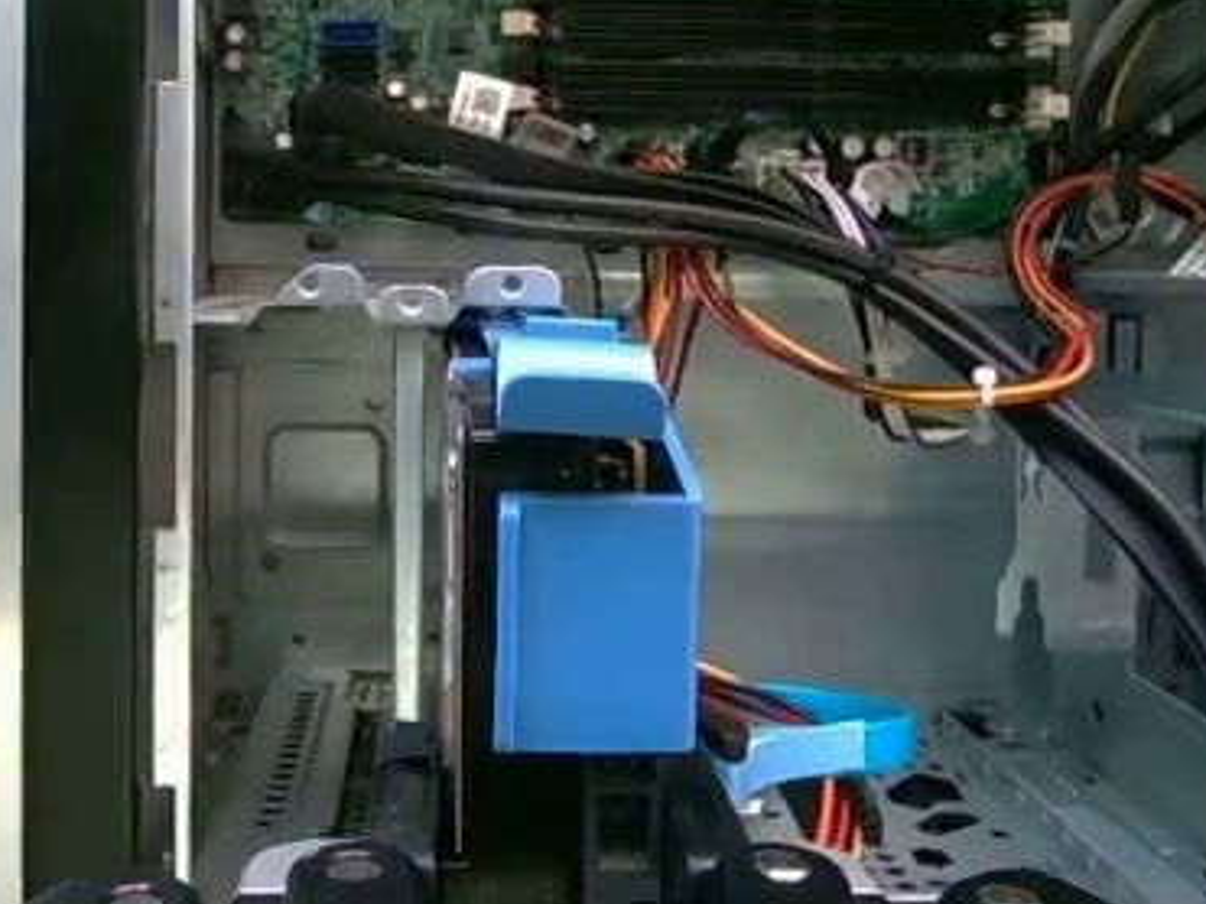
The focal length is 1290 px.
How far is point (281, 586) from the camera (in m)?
0.38
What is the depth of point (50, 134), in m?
0.21
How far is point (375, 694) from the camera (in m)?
0.37
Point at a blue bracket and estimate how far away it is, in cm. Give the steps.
Position in the image: (593, 564)
Opposite edges: (500, 542), (701, 526)
Span in pixels = √((701 − 500)² + (542 − 526)²) = 202 px
Actual span ≈ 1.9 cm
Depth = focal length × actual span / span in pixels = 1290 × 1.9 / 202 = 12.1 cm
